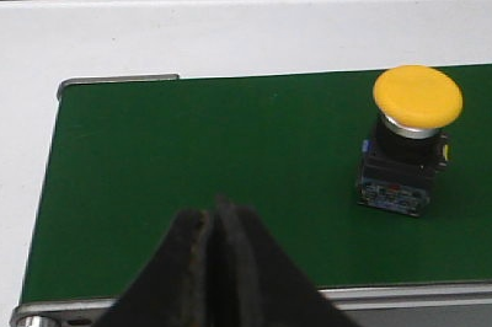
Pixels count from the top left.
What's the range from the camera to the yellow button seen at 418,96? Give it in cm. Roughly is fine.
Around 27 cm.

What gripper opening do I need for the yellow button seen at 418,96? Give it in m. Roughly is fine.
About 0.04 m.

